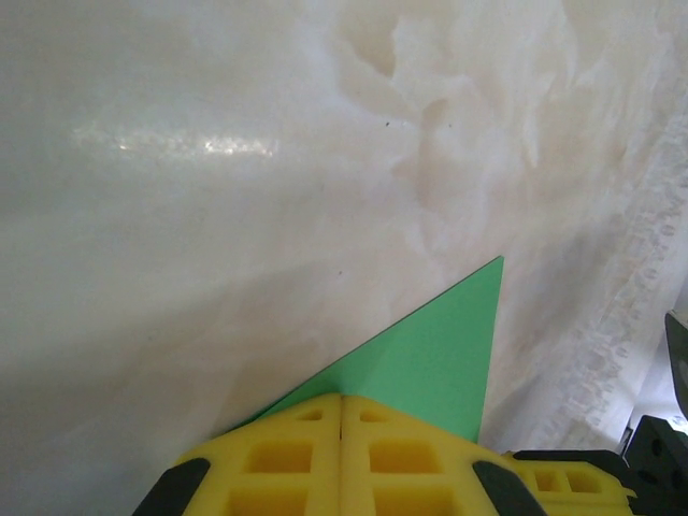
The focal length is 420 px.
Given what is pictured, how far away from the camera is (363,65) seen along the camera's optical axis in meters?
0.069

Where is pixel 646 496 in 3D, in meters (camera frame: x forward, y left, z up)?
(0.144, -0.107, -0.081)

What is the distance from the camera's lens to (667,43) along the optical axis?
0.170 metres

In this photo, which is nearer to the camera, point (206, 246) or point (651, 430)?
point (206, 246)

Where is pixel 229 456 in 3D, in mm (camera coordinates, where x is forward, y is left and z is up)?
(66, 17, -30)

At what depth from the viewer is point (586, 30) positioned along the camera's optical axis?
11.9 cm

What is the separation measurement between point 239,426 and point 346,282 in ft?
0.109

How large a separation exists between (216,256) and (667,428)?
198 millimetres

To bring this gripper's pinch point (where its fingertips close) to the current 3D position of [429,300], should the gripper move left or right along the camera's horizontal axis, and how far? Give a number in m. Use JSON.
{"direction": "right", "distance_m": 0.022}

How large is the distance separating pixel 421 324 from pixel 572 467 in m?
0.102

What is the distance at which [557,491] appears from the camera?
15.0 cm

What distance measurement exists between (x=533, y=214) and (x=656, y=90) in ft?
0.348

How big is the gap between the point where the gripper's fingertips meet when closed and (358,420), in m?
0.017

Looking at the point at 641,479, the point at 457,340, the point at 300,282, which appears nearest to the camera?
the point at 300,282

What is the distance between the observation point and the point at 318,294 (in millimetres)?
79

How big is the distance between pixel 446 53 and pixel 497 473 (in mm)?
75

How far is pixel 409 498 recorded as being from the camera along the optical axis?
2.35 inches

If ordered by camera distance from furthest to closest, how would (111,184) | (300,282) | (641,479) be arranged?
(641,479) → (300,282) → (111,184)

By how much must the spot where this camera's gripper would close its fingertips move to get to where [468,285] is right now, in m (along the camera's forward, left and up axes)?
(0.024, -0.036, 0.028)

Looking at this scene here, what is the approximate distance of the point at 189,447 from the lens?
7.0 centimetres

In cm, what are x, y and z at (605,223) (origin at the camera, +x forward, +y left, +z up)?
(19.1, -12.3, 1.8)

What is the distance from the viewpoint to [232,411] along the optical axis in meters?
0.074

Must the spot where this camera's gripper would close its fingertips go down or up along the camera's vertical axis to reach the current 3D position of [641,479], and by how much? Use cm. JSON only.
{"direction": "down", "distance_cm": 4.4}

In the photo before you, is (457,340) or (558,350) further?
(558,350)

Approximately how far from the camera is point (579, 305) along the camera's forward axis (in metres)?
0.205

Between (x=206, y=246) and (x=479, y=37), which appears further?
(x=479, y=37)

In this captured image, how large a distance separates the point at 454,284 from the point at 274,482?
0.071 metres
